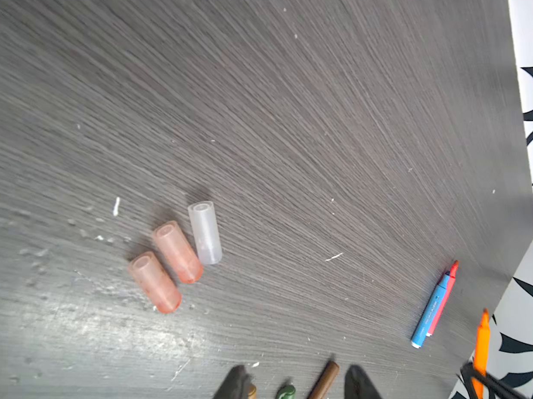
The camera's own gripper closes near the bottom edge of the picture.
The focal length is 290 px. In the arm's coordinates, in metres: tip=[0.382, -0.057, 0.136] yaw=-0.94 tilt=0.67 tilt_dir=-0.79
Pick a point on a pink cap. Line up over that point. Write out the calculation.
Pink cap: at (147, 271)
Spot straight below the gripper: (183, 257)
Error right in the image ≈ -0.021 m
Error up in the image ≈ -0.001 m
Image right, in the arm's axes = (cos(yaw), sin(yaw)) = (cos(-0.94), sin(-0.94)) = (0.590, -0.808)
Image up, in the arm's axes = (-sin(yaw), cos(yaw)) = (0.808, 0.590)
Move = error right · image right + error up · image up = -0.021 · (0.590, -0.808) + (-0.001) · (0.808, 0.590) = (-0.013, 0.016) m
Target = tip + move = (0.382, -0.057) + (-0.013, 0.016) = (0.369, -0.041) m
Length of the move = √((-0.013)² + 0.016²) = 0.021 m
Lined up before the move (within 0.02 m)? 0.021 ≥ 0.02, so no
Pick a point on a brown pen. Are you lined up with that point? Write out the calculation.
Brown pen: at (331, 372)
Spot straight below the gripper: (183, 257)
Error right in the image ≈ 0.141 m
Error up in the image ≈ -0.185 m
Image right, in the arm's axes = (cos(yaw), sin(yaw)) = (cos(-0.94), sin(-0.94)) = (0.590, -0.808)
Image up, in the arm's axes = (-sin(yaw), cos(yaw)) = (0.808, 0.590)
Move = error right · image right + error up · image up = 0.141 · (0.590, -0.808) + (-0.185) · (0.808, 0.590) = (-0.066, -0.223) m
Target = tip + move = (0.382, -0.057) + (-0.066, -0.223) = (0.316, -0.280) m
Length of the move = √((-0.066)² + (-0.223)²) = 0.233 m
Lined up (within 0.02 m)? 0.233 ≥ 0.02, so no
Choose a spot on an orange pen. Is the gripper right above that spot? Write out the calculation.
Orange pen: at (477, 386)
Spot straight below the gripper: (183, 257)
Error right in the image ≈ 0.342 m
Error up in the image ≈ -0.268 m
Image right, in the arm's axes = (cos(yaw), sin(yaw)) = (cos(-0.94), sin(-0.94)) = (0.590, -0.808)
Image up, in the arm's axes = (-sin(yaw), cos(yaw)) = (0.808, 0.590)
Move = error right · image right + error up · image up = 0.342 · (0.590, -0.808) + (-0.268) · (0.808, 0.590) = (-0.015, -0.434) m
Target = tip + move = (0.382, -0.057) + (-0.015, -0.434) = (0.367, -0.491) m
Length of the move = √((-0.015)² + (-0.434)²) = 0.434 m
Lined up (within 0.02 m)? 0.434 ≥ 0.02, so no
